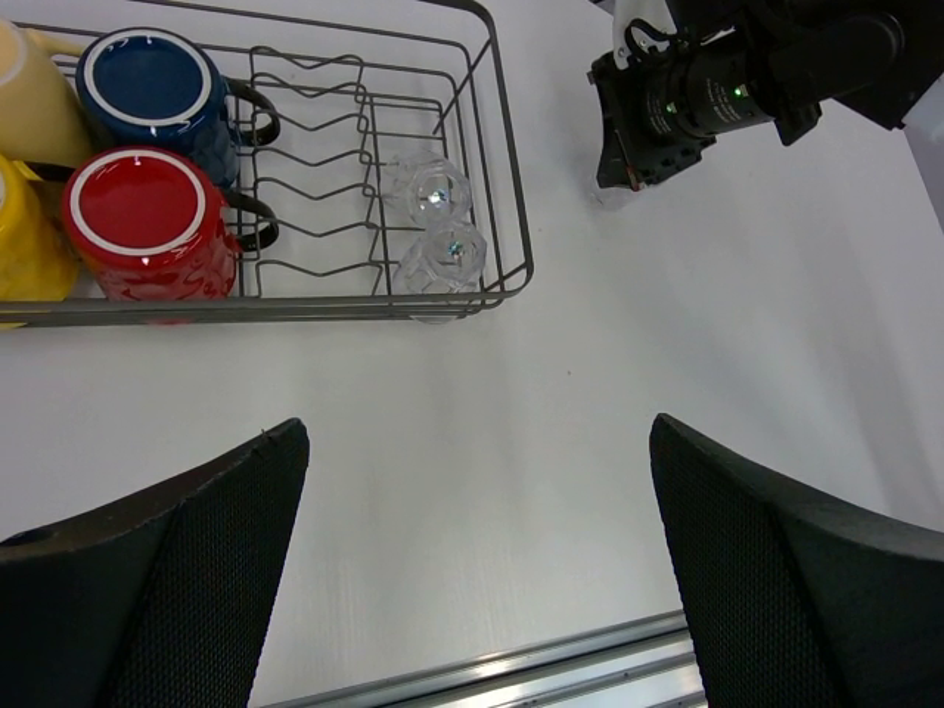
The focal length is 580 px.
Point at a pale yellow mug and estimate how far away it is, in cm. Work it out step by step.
Position in the image: (30, 89)
Endpoints: (46, 34), (46, 162)
Apparent span = 162 - 34 = 128 px
Real span ~ 7.5 cm
Depth = focal length * real span / apparent span = 580 * 7.5 / 128 = 34.0 cm
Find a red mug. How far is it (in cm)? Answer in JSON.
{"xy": [148, 221], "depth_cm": 32.8}
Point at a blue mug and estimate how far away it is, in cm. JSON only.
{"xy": [148, 89], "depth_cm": 35.3}
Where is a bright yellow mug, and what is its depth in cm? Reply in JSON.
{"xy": [22, 244], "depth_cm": 32.0}
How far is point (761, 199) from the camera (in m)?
0.637
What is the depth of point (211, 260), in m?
0.363
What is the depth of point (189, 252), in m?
0.335
